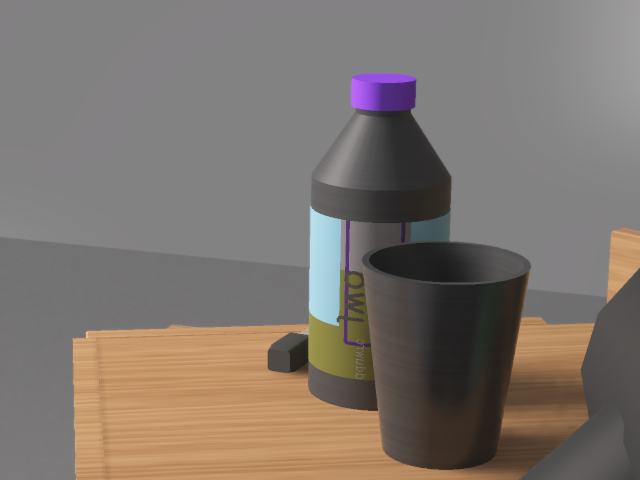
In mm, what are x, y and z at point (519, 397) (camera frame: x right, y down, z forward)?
(96, 76, 778)

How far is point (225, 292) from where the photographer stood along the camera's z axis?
5.45 m

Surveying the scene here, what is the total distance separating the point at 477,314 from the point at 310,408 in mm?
127

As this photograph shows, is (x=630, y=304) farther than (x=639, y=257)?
No

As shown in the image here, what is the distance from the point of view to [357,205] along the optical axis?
0.73m

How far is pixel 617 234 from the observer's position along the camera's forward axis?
1.11 m

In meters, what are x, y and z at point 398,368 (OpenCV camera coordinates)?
(0.033, 0.054, 0.679)

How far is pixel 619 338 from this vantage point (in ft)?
1.85

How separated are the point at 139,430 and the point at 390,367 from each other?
0.407 ft

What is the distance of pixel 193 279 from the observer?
5.60m

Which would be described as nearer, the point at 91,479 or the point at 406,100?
the point at 91,479

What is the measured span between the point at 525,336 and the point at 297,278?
15.638ft

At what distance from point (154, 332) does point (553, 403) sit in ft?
0.74

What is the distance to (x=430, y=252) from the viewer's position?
0.72 meters

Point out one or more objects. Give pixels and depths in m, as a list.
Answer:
- plug [289, 352]: 0.801 m

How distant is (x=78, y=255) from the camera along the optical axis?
5.89 metres

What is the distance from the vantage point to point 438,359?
2.196ft

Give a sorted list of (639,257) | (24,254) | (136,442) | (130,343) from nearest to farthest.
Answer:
(136,442)
(130,343)
(639,257)
(24,254)
